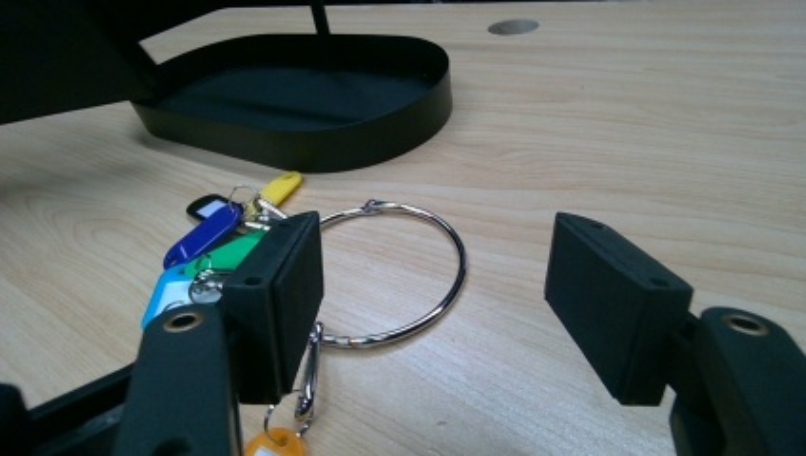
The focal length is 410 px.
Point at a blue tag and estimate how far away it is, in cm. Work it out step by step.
Pixel: (219, 223)
Endpoints: (165, 268), (241, 207)
Span in pixels = sqrt((241 - 165)**2 + (268 - 207)**2) = 97 px
True span ~ 4.8 cm
Depth = focal length * true span / span in pixels = 410 * 4.8 / 97 = 20.3 cm
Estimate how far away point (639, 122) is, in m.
0.249
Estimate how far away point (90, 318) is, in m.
0.192
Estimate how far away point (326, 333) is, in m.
0.167
